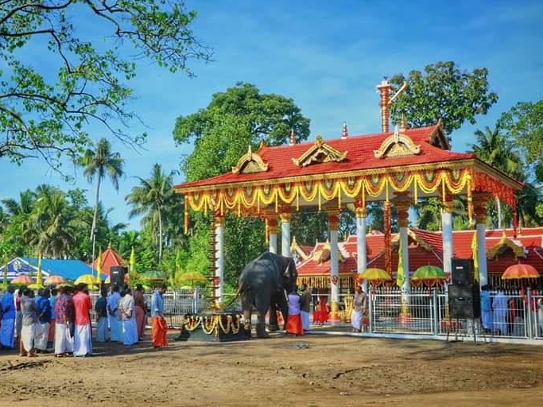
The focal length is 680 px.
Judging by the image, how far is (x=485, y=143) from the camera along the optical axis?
36.5 m

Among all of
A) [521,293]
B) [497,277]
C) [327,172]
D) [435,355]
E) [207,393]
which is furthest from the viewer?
[497,277]

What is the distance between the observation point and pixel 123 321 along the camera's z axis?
15579 millimetres

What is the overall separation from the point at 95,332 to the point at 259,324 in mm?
5653

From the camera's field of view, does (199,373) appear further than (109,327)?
No

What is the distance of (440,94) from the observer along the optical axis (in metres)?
31.8

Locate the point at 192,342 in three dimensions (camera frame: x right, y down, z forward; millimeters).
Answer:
(-1819, 3207, 15679)

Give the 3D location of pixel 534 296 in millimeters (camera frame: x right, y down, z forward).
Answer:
(5598, 1977, 14890)

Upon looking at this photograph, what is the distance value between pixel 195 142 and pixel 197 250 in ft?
24.1

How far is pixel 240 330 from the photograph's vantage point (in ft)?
53.0

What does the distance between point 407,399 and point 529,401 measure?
1.59m

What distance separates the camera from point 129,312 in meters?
15.3

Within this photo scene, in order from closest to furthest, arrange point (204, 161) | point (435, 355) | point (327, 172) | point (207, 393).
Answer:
point (207, 393)
point (435, 355)
point (327, 172)
point (204, 161)

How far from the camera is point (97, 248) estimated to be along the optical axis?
48287 mm

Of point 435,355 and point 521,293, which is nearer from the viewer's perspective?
point 435,355

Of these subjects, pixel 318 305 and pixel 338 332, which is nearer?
pixel 338 332

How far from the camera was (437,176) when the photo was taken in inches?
683

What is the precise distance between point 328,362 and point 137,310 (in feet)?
19.9

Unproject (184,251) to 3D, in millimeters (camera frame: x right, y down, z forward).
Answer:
(-5201, 2860, 40385)

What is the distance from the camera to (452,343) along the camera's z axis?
14.9 m

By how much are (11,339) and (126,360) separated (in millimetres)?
4323

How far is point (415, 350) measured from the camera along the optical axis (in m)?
13.9

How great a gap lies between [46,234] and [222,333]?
1294 inches
